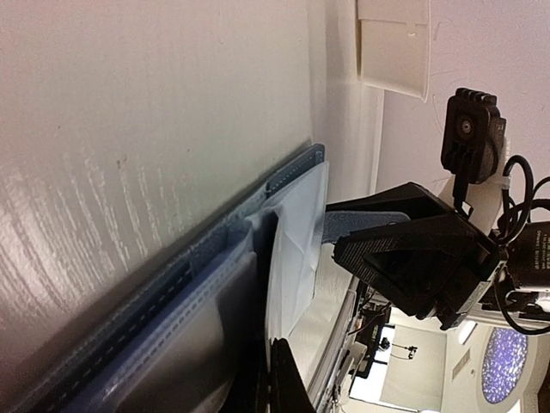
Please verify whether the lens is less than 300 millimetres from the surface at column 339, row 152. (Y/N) Y
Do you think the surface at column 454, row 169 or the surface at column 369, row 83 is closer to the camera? The surface at column 454, row 169
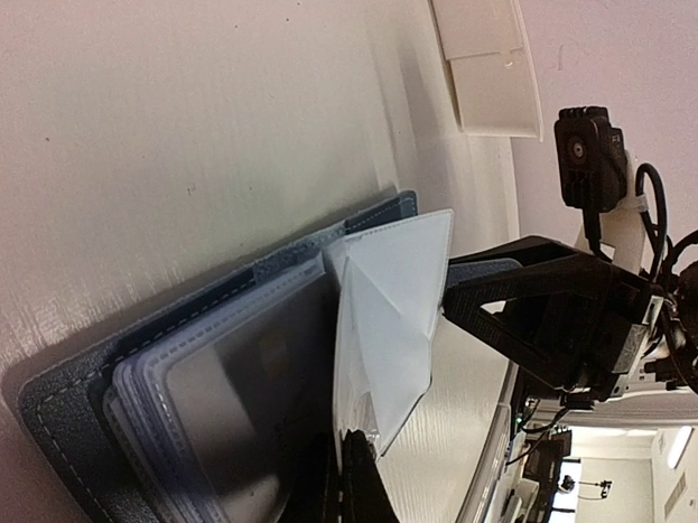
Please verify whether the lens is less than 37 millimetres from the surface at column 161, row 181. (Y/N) N
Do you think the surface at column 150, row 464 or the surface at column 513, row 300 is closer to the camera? The surface at column 150, row 464
